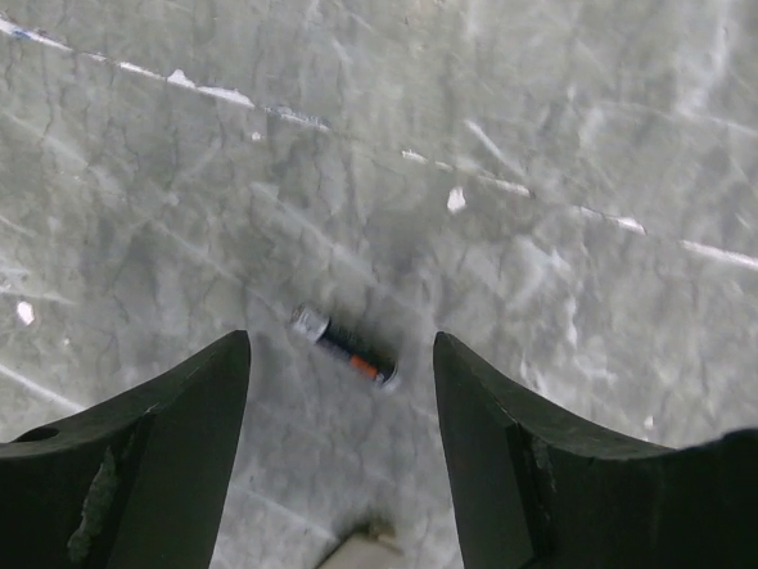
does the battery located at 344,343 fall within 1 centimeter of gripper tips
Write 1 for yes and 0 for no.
0
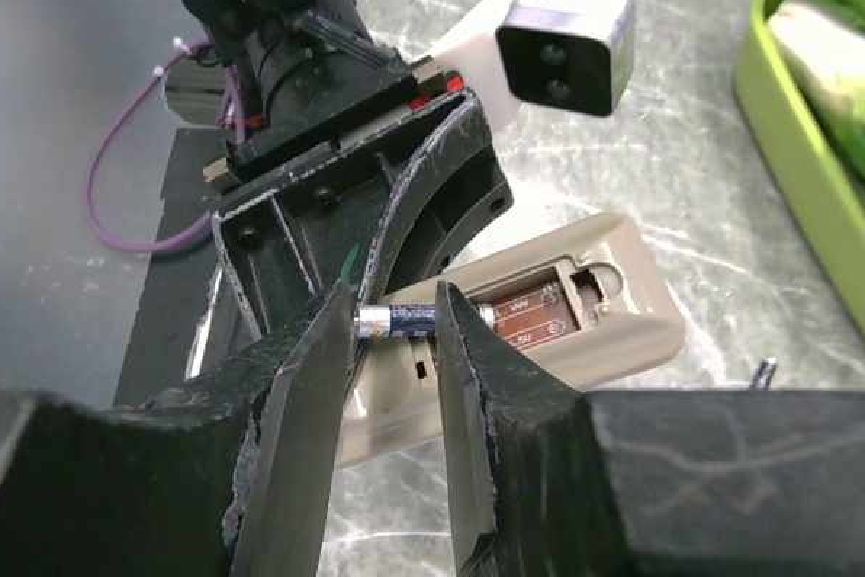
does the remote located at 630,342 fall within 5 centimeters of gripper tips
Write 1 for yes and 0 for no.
0
